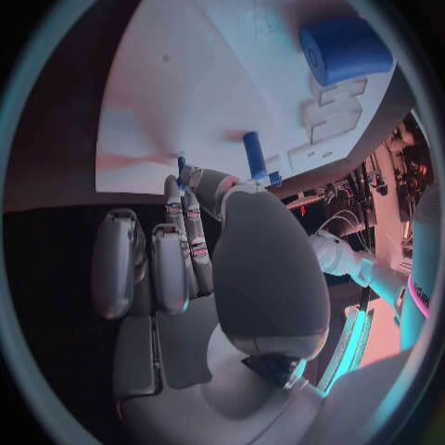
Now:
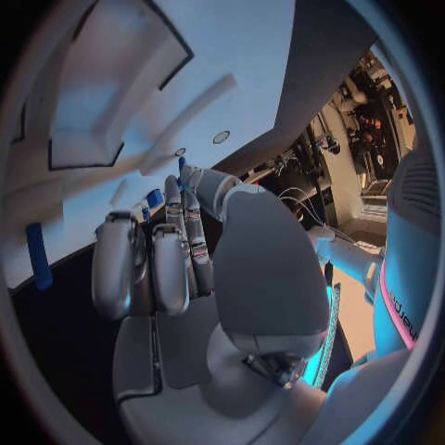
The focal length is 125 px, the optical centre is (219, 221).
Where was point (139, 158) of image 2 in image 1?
[298, 147]
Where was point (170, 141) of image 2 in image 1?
[313, 146]
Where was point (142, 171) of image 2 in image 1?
[289, 154]
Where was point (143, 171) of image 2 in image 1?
[289, 155]
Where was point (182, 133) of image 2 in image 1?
[319, 145]
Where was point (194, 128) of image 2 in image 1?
[324, 145]
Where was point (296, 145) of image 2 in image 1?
[351, 176]
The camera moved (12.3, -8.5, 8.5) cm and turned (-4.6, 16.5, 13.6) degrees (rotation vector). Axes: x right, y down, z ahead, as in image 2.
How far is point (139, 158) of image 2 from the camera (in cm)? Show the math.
In image 1: (298, 147)
Lens distortion: too large to triangulate
Depth by eye ≈ 9.6 cm
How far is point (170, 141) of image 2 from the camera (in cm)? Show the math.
In image 1: (313, 146)
Lens distortion: too large to triangulate
Depth by eye ≈ 9.9 cm
